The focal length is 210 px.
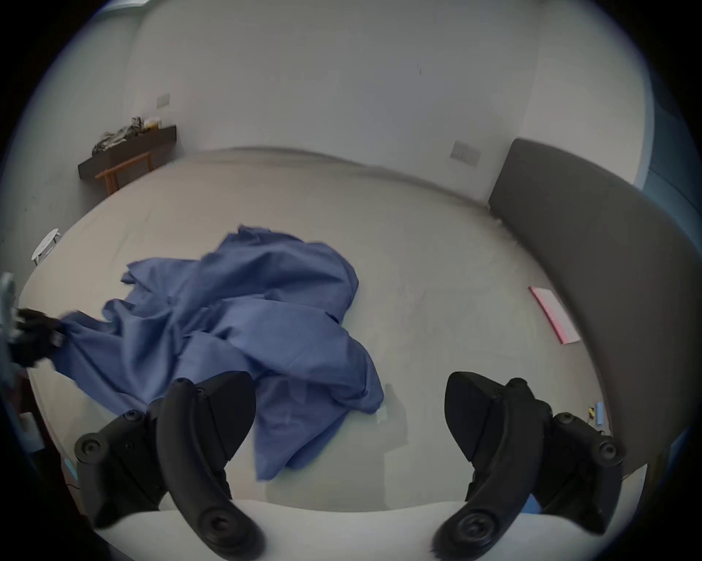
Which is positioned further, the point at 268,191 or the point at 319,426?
the point at 268,191

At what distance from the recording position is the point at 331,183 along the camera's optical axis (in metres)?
0.718

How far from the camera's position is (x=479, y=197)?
1.083 metres

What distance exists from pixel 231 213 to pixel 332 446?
1.737 ft

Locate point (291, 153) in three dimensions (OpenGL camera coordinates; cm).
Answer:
(-33.7, 72.2, -100.1)

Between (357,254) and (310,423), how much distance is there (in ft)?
1.045

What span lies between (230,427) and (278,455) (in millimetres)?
127

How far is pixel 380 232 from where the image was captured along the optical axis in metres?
0.501

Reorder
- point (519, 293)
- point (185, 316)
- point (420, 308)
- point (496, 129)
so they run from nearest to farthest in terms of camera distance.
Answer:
1. point (185, 316)
2. point (420, 308)
3. point (519, 293)
4. point (496, 129)

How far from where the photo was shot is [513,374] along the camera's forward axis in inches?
10.43

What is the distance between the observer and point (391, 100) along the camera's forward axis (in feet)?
2.658

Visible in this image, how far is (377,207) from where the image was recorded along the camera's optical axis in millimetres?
620

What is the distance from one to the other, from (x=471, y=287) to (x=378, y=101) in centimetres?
105.9

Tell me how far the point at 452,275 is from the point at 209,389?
1.533ft

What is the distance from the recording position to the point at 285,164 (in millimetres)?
830

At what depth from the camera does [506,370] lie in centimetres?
26.9

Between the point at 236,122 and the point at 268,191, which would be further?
the point at 236,122

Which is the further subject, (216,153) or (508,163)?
(216,153)

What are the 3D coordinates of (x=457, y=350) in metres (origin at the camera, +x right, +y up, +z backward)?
(0.168, -0.110, -0.289)

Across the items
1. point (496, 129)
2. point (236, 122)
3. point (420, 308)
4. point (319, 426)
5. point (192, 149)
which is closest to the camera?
point (319, 426)

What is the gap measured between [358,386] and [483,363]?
226mm

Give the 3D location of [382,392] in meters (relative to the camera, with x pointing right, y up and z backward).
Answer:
(0.035, -0.125, -0.209)

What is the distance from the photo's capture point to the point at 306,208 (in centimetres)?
53.0
